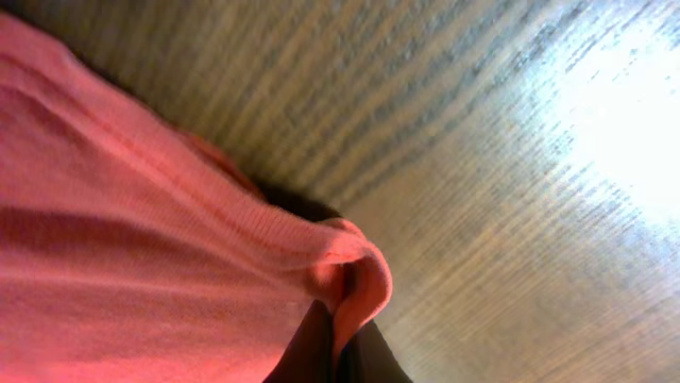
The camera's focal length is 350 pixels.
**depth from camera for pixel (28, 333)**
0.104 metres

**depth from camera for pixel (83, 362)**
0.110 metres

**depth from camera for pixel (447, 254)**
0.087 metres

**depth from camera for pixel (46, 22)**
0.066 metres

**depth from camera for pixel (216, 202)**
0.080 metres

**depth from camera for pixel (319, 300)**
0.091 metres

